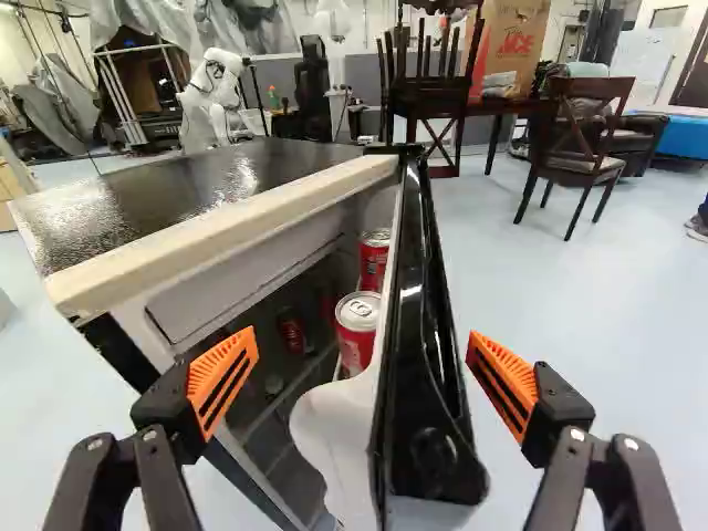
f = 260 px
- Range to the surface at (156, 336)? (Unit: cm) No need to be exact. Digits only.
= 22
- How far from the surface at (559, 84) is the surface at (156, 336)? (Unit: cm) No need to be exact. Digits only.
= 208
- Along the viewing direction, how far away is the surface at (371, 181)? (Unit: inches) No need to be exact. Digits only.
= 16
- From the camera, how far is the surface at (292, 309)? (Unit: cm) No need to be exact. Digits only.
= 58
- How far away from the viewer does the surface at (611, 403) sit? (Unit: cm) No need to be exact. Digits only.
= 87
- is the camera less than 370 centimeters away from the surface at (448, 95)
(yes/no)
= Yes.
